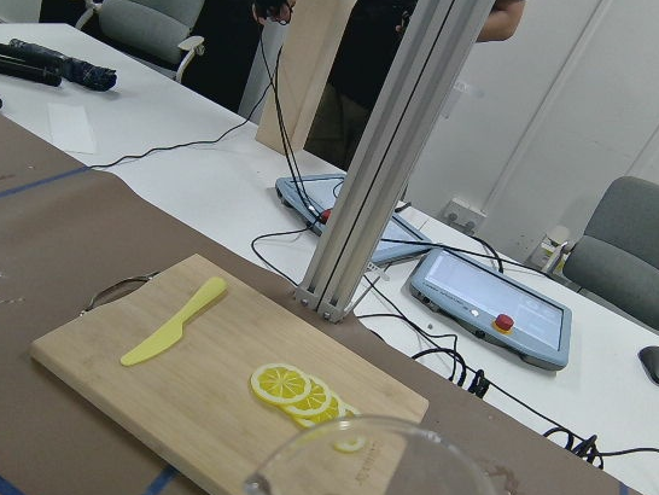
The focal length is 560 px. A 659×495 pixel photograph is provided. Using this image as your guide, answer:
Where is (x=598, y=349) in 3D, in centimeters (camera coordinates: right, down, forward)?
(52.1, 19.8, 109.3)

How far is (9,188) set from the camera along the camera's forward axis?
2.270ft

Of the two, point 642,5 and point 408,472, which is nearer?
point 408,472

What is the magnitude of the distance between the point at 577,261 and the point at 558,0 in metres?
0.997

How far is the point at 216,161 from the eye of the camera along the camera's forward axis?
1.202 meters

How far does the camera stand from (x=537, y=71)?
226.0cm

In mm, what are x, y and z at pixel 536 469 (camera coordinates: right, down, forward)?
(224, 240, 605)

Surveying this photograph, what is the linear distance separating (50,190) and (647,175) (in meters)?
2.244

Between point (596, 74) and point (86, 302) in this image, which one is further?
point (596, 74)

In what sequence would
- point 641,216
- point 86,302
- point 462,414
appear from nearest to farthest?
point 86,302, point 462,414, point 641,216

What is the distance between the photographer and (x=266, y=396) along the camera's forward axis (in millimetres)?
525

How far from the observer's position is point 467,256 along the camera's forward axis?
116.2 cm

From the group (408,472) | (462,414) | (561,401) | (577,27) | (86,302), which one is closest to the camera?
(408,472)

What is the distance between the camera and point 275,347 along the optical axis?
0.594 meters

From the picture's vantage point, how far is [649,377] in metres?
1.069

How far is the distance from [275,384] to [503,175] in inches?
83.85

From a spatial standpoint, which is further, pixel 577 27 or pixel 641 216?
pixel 577 27

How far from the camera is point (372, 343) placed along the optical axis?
26.69 inches

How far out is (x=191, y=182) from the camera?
1.086 m

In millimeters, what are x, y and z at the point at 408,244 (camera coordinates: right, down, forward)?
(157, -6, 1111)

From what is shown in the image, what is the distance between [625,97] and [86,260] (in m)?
2.175

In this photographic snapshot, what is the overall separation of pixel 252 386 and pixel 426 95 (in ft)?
1.077

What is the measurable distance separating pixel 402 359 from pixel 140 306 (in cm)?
31.3
